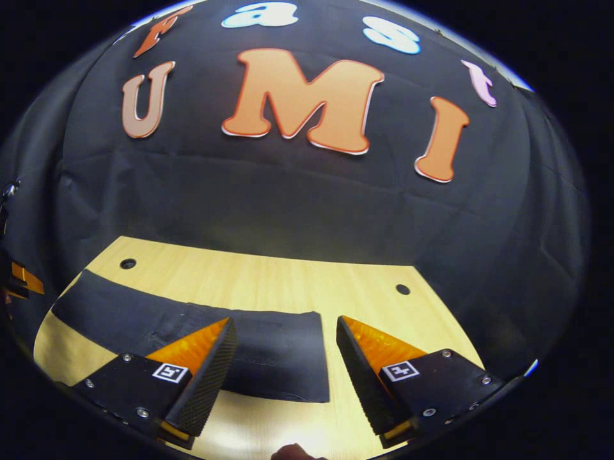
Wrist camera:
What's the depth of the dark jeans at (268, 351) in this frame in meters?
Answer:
0.289 m or so.
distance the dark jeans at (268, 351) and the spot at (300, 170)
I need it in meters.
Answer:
Somewhere around 0.443 m.
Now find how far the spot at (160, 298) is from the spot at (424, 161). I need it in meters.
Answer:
Roughly 0.750 m in a straight line.
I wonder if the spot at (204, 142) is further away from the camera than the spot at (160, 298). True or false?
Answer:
True.
